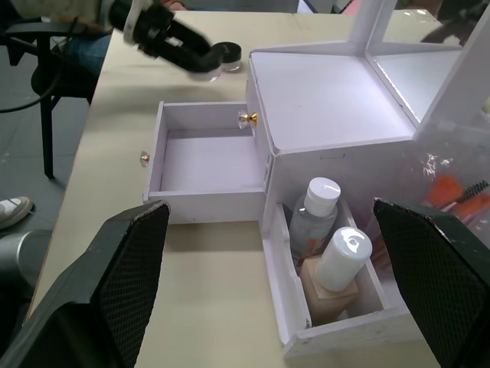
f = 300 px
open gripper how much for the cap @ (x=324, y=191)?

About 2.1 centimeters.

